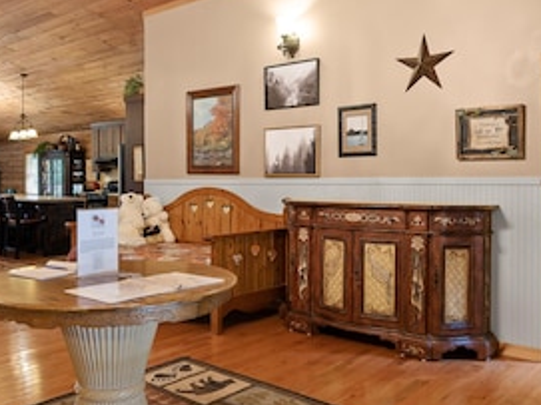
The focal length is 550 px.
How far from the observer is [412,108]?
14.0 feet

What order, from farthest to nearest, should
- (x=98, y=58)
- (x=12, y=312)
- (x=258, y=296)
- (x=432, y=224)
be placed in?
(x=98, y=58)
(x=258, y=296)
(x=432, y=224)
(x=12, y=312)

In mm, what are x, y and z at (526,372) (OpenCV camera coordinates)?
(1549, 1033, 3581)

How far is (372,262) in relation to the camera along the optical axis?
3916 millimetres

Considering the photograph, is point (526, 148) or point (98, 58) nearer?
point (526, 148)

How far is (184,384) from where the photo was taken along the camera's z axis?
3.18m

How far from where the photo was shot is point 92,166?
449 inches

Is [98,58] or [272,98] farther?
[98,58]

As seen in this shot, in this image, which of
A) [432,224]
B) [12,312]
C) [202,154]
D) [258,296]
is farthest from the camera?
[202,154]

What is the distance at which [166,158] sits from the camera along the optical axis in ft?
19.6

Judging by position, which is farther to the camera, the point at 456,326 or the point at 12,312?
the point at 456,326

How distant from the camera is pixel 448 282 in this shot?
374 centimetres

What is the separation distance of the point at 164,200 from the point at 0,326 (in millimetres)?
2163

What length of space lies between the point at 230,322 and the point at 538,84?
282 cm

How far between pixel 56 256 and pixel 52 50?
3.05 metres

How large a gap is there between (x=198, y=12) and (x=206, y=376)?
373cm

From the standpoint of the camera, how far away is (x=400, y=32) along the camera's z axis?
4285mm

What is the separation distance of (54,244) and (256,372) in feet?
20.0

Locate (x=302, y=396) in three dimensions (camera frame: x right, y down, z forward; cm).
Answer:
(16, 104, 306)

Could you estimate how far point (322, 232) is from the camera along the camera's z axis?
13.6 feet

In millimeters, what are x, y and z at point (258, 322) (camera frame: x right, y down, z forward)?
(-117, 973, 4588)

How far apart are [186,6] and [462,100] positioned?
9.97 feet

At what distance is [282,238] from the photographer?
15.8 ft
